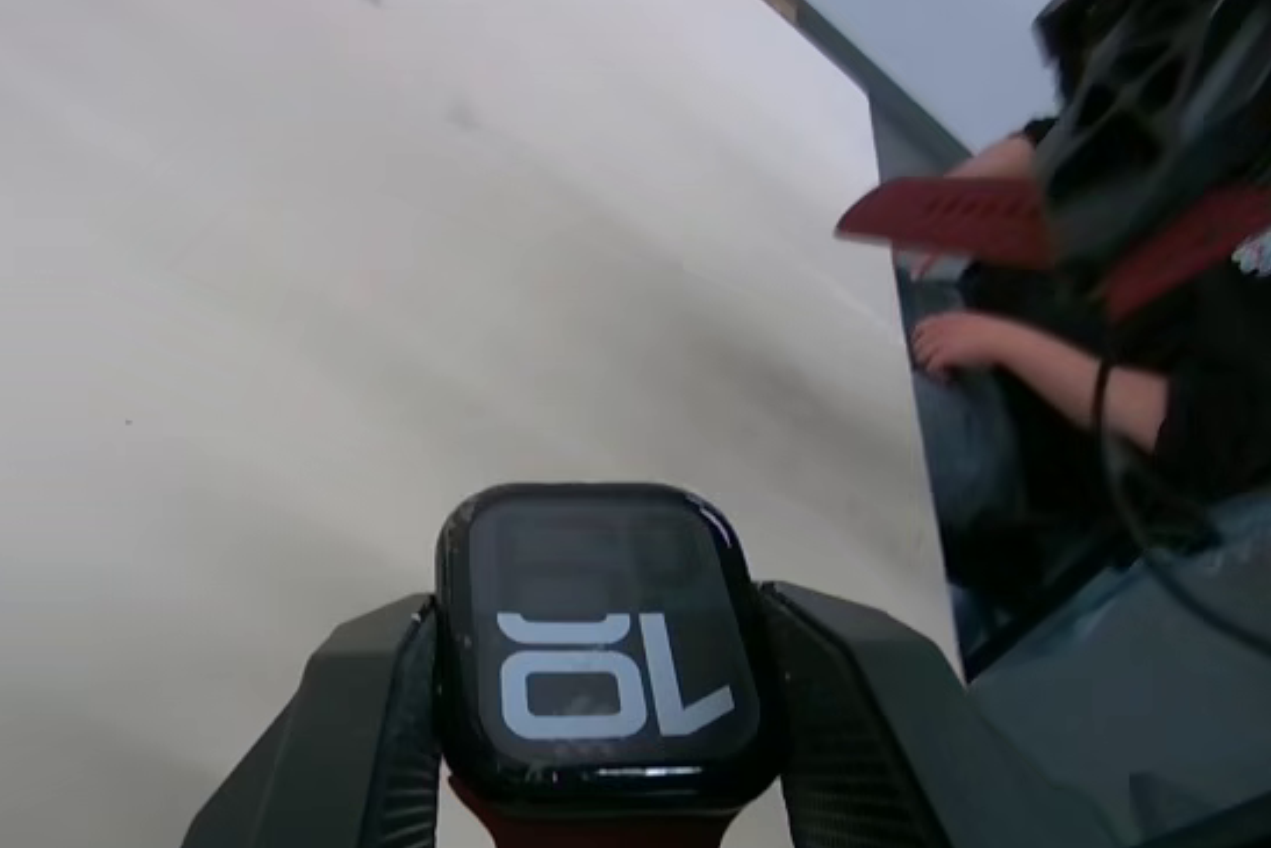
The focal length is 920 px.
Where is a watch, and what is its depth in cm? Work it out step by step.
Pixel: (609, 714)
Endpoints: (454, 786), (765, 786)
Apparent span = 765 − 454 = 311 px
Actual span ≈ 2.9 cm
Distance from the camera = focal length × actual span / apparent span = 920 × 2.9 / 311 = 8.6 cm
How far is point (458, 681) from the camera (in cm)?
8.9
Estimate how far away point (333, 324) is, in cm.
19.1
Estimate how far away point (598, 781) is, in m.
0.083
